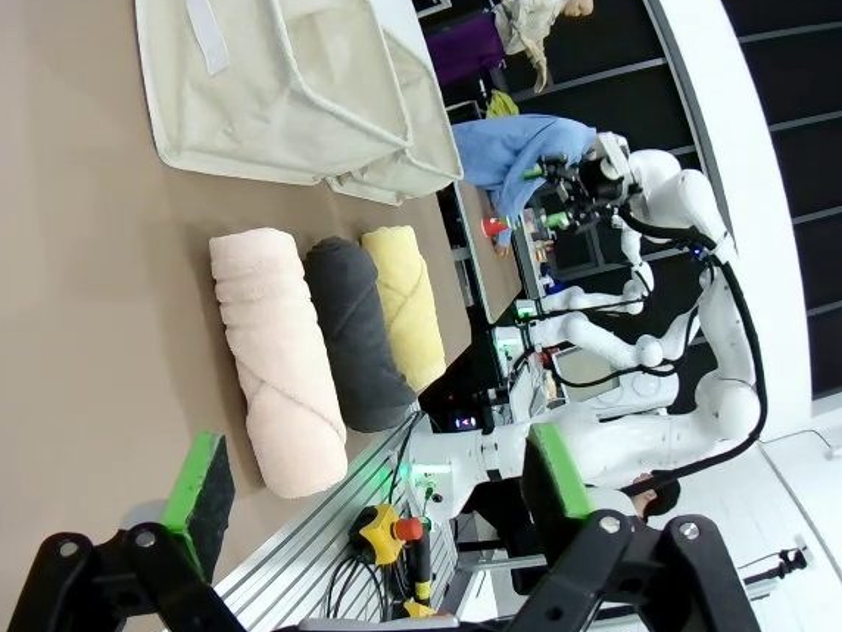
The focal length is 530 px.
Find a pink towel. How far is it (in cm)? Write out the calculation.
Position in the image: (268, 313)
Endpoints: (247, 231), (312, 493)
Size in the image = √((312 − 247)² + (493 − 231)²) = 270 px
Actual size ≈ 21.2 cm
Depth = focal length × actual size ÷ size in the image = 530 × 21.2 ÷ 270 = 41.6 cm
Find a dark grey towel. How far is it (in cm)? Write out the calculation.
Position in the image: (376, 395)
Endpoints: (332, 237), (384, 428)
Size in the image = √((384 − 332)² + (428 − 237)²) = 198 px
Actual size ≈ 20.6 cm
Depth = focal length × actual size ÷ size in the image = 530 × 20.6 ÷ 198 = 55.1 cm
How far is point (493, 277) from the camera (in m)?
2.211
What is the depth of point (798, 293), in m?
3.269
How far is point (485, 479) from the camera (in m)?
1.023
